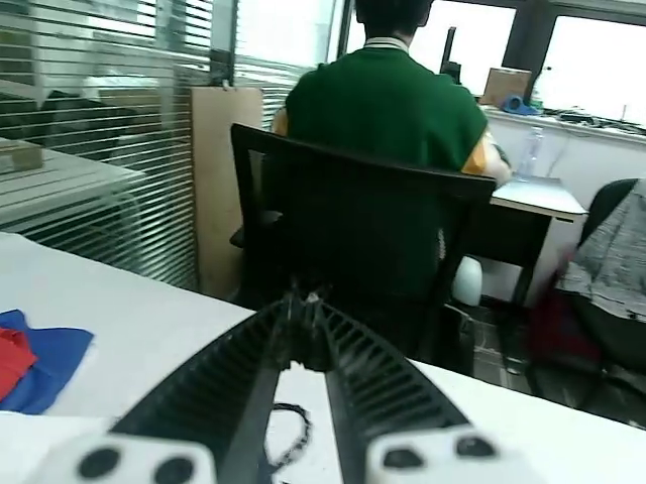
What's the range from the camera to the spot at pixel (502,128)? It's roughly 2.04 m from the lens.
What's the range from the camera to the spot at pixel (539,157)? It's roughly 2.06 m from the lens.
What's the range from the camera to the spot at pixel (215,167)? It's roughly 1.28 m from the lens.
What's the range from the camera to the spot at pixel (115,385)? It's roughly 0.50 m from the lens.
What's the range from the camera to the spot at pixel (207,189)? It's roughly 1.27 m from the lens.
What's the range from the camera to the spot at pixel (487,166)? It's roughly 0.92 m from the lens.
Is the camera more than 1 m away from the spot at pixel (91,318)? No.
